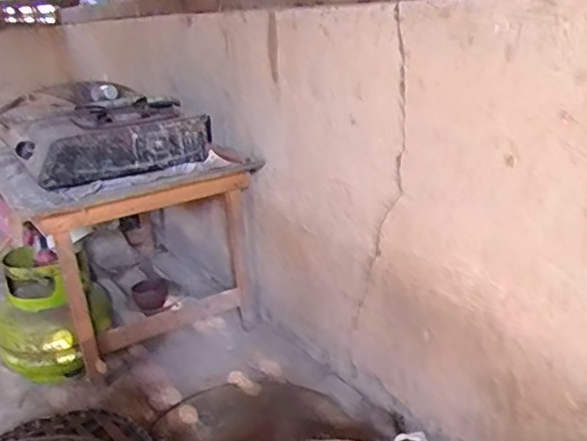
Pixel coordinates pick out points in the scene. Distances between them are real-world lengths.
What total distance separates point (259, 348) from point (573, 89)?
43.29 inches

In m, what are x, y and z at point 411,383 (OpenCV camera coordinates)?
(0.226, 0.312, 1.153)

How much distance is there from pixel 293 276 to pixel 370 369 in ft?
1.032

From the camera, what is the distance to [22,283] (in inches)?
54.54

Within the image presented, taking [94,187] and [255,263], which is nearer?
[94,187]

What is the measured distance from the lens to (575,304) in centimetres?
78.7

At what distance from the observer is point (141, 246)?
2203 mm

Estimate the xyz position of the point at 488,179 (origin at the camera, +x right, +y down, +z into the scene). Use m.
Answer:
(0.285, -0.060, 0.878)

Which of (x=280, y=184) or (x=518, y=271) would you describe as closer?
(x=518, y=271)

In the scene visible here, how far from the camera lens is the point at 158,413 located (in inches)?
53.48

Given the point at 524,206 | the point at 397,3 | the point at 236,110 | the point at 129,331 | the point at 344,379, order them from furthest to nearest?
the point at 236,110 → the point at 129,331 → the point at 344,379 → the point at 397,3 → the point at 524,206

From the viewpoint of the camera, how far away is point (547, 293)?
82.3cm

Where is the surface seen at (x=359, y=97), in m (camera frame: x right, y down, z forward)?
(0.121, -0.225, 1.104)

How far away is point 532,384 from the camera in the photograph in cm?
91.9

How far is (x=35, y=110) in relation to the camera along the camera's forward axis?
1.618 m

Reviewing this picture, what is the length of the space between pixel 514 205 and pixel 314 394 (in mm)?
639

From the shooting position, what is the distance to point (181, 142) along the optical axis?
1398 mm

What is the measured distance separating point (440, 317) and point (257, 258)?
650 millimetres

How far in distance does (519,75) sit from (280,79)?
0.618 m

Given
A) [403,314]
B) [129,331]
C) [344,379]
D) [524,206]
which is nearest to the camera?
[524,206]

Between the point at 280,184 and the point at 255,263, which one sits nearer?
the point at 280,184

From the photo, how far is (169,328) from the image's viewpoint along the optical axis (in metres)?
1.482

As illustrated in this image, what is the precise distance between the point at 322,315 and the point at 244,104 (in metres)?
0.571
